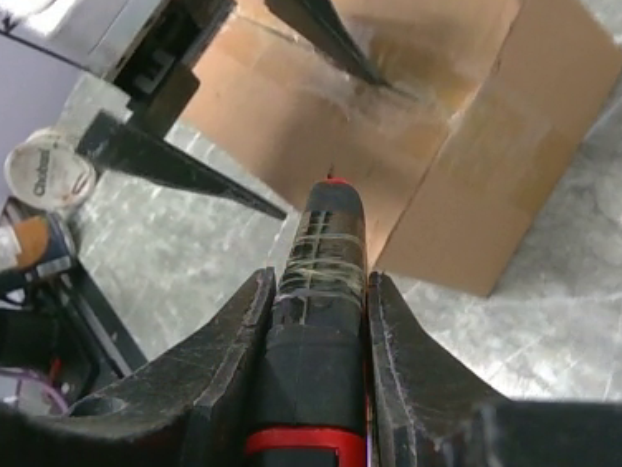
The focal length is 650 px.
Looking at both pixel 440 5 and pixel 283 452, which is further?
pixel 440 5

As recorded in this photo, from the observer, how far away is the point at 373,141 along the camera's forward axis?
1.064 ft

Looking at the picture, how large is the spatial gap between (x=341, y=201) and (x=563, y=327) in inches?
8.87

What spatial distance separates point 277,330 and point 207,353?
0.020 m

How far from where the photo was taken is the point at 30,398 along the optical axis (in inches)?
29.21

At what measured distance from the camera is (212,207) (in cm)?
58.8

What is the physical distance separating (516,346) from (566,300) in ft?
0.125

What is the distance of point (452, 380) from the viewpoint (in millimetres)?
91

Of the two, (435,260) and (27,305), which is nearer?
(435,260)

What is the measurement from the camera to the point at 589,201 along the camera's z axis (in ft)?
1.126

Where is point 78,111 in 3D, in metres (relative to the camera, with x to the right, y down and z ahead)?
(-0.300, -0.158, 0.850)

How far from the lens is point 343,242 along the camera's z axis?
14.5 centimetres

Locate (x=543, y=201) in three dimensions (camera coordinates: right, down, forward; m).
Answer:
(0.131, -0.018, 0.360)

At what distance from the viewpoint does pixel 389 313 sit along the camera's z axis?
122 mm

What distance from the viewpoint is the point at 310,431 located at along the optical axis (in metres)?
0.107

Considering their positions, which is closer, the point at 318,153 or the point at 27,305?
the point at 318,153

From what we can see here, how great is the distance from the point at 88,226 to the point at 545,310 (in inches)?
21.99

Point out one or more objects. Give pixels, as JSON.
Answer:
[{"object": "red band", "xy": [306, 439]}]
